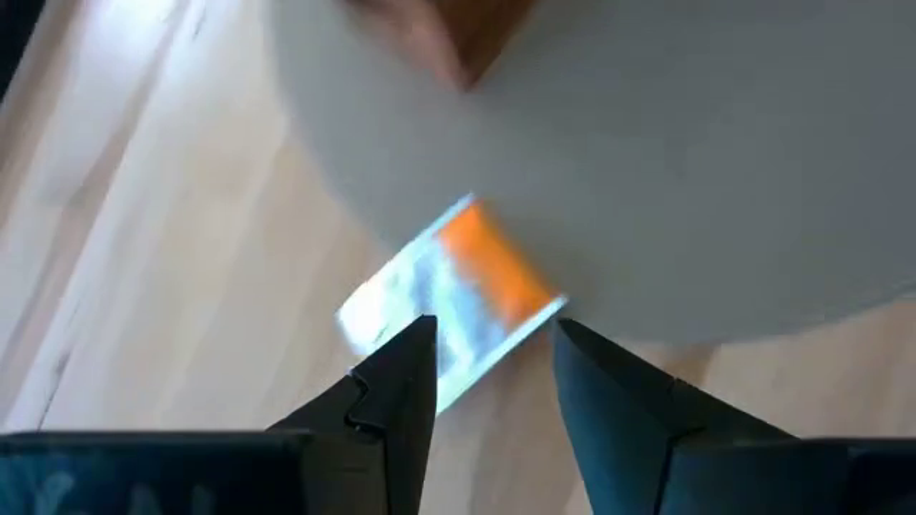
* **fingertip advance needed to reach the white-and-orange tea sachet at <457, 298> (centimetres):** 8.9
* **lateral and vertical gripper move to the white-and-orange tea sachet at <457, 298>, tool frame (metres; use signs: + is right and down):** -0.012, 0.029
